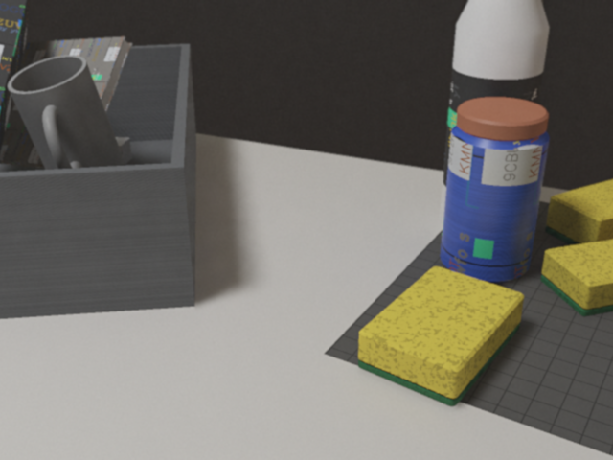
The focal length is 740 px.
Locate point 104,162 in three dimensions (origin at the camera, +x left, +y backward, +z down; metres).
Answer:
(0.171, -0.624, -0.057)

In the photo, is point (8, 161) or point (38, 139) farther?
point (8, 161)

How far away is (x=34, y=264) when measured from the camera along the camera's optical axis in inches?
21.97

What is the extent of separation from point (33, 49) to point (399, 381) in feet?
1.740

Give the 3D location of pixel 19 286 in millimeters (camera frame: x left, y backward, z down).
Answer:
(221, -564, 43)

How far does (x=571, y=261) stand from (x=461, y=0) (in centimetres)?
226.6

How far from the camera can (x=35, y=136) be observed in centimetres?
60.0

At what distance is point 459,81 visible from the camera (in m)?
0.652

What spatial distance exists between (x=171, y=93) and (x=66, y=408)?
0.512 meters

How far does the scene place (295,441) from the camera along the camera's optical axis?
1.500ft

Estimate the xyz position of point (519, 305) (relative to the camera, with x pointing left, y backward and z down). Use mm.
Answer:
(-154, -547, 54)

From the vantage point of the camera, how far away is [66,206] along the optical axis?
54.0 cm

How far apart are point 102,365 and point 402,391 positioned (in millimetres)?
211

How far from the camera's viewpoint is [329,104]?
9.560ft

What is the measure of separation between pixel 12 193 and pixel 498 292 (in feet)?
1.186

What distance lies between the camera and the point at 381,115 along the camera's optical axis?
2904mm

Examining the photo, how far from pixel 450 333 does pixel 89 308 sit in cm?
27.9

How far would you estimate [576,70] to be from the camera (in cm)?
272.8

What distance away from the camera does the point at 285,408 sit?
1.588 ft
